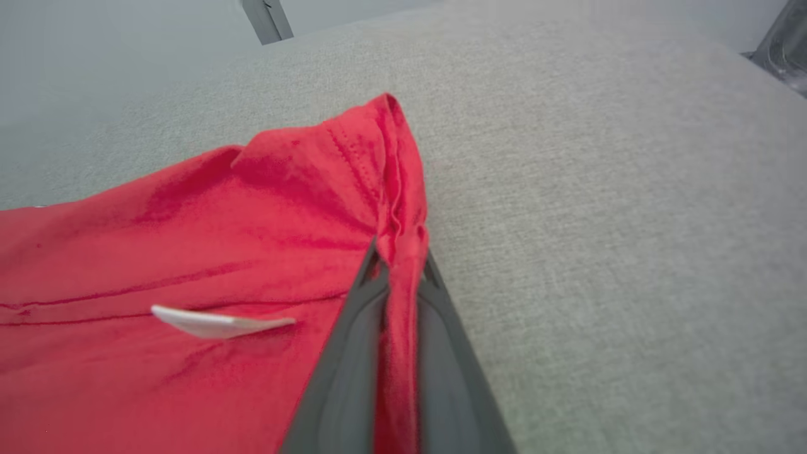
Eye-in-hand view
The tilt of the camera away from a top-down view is 36°.
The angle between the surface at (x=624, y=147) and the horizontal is 0°.
